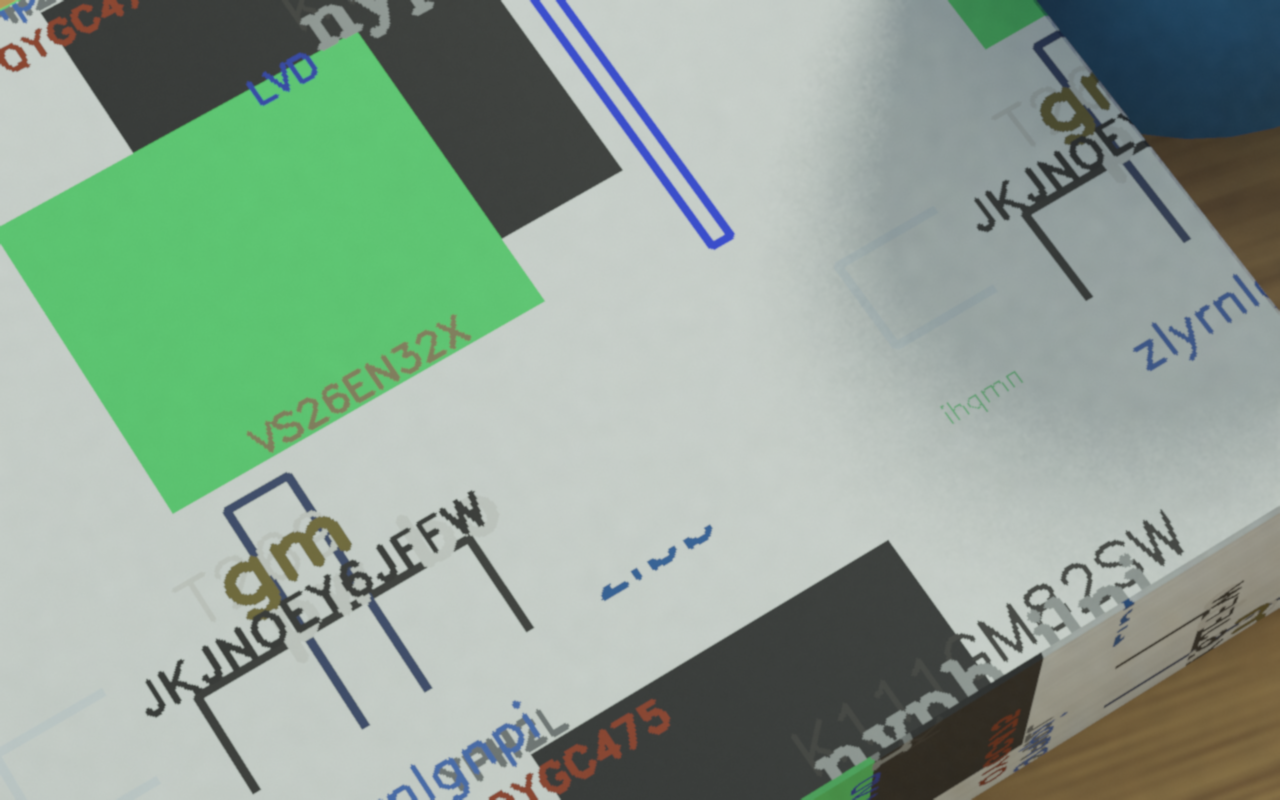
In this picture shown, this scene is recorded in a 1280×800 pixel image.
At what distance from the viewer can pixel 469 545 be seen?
608 mm

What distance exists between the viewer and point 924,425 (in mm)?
616

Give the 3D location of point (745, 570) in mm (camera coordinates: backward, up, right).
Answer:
(-606, -26, 16)

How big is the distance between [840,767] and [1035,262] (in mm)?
90

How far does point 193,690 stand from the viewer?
59.8cm

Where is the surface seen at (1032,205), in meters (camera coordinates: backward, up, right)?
(-0.632, 0.031, 0.062)

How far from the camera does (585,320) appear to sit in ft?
2.046

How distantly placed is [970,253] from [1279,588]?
7.8cm

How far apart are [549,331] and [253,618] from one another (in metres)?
0.066

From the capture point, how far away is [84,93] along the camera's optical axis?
64.1 cm

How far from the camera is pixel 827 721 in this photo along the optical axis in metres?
0.596

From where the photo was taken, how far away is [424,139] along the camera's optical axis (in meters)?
0.637

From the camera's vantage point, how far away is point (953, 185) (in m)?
0.633

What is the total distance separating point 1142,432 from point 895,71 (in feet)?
0.242

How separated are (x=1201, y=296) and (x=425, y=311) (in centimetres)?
12.2

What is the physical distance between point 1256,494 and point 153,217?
179 mm

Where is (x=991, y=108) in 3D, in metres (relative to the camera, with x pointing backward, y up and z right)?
(-0.639, 0.047, 0.057)

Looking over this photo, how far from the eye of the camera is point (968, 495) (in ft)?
2.004
